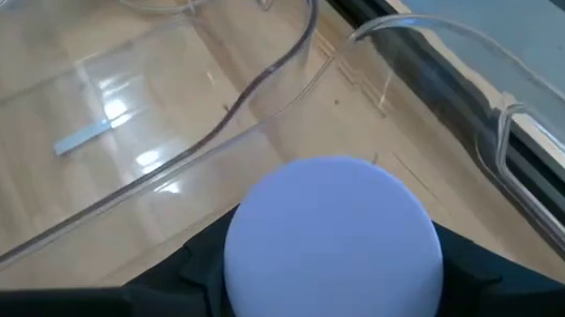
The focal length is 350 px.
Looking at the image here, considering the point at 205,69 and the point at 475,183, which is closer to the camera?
the point at 475,183

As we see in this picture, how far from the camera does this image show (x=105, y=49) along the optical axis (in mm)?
254

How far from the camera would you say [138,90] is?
0.778 feet

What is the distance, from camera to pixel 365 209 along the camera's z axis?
0.07 meters

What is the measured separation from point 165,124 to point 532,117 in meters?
0.22

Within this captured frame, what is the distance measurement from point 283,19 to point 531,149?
0.589 ft

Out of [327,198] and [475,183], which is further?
[475,183]

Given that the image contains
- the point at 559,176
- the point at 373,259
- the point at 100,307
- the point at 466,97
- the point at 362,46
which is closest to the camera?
the point at 100,307

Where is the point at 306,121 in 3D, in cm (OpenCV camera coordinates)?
(1.5, -2.3, 21.8)

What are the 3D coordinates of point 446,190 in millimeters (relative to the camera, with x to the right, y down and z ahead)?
(92, 18, 193)

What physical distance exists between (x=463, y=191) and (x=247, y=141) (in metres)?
0.13

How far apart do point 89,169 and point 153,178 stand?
42 millimetres

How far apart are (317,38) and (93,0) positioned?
183 millimetres

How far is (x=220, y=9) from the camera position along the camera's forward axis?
26.3 centimetres

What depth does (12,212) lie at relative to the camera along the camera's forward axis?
207 mm

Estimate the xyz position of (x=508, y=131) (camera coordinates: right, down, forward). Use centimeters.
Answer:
(12.6, -1.5, 18.9)

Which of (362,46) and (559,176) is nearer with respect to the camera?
(559,176)

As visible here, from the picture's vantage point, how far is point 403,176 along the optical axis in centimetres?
19.8

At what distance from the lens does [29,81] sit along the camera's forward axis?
247 mm

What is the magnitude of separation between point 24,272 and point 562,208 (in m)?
0.28

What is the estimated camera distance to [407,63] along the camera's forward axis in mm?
224

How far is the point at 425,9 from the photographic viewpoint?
254 millimetres

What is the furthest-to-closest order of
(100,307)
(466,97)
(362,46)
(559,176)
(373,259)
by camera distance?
1. (362,46)
2. (466,97)
3. (559,176)
4. (373,259)
5. (100,307)
